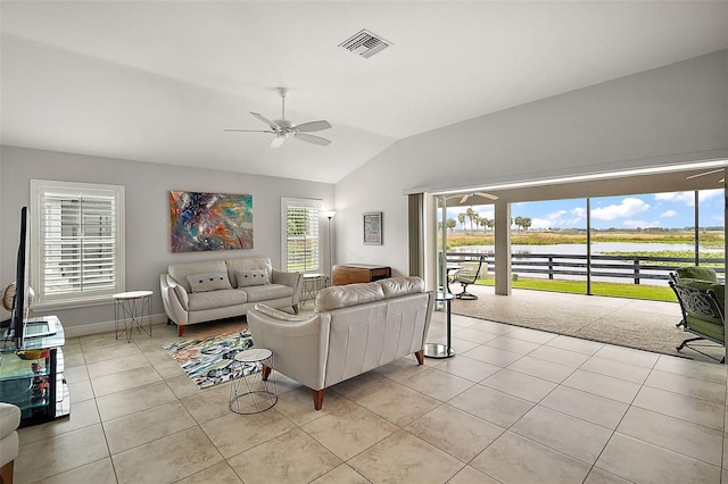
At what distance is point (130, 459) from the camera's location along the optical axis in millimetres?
2303

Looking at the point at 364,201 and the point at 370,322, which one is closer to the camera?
the point at 370,322

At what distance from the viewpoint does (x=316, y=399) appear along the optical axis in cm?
291

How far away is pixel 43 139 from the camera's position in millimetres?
4578

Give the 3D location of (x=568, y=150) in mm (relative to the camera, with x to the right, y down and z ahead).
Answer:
(2715, -1217, 4684)

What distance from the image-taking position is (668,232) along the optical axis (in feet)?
27.9

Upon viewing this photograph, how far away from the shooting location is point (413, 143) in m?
6.54

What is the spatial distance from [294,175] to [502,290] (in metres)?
5.44

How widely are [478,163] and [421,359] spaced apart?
10.9ft

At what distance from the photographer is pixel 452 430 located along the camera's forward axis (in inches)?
102

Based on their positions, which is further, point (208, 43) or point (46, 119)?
point (46, 119)

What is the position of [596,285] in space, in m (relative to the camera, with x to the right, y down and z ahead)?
(6.17, 1.16, 9.34)

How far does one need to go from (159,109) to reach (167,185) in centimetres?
174

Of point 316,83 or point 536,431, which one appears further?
point 316,83

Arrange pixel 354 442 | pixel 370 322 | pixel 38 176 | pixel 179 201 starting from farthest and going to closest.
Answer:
pixel 179 201
pixel 38 176
pixel 370 322
pixel 354 442

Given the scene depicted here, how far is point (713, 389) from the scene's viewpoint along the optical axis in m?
3.23

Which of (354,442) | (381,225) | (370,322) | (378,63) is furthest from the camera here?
(381,225)

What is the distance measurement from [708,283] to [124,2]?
21.4 feet

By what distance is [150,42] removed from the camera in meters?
3.21

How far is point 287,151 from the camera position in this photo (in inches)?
251

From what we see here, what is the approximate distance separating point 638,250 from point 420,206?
653 centimetres

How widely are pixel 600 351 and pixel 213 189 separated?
6395mm

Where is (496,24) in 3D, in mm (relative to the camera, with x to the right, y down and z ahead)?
(1198, -1970, 3186)
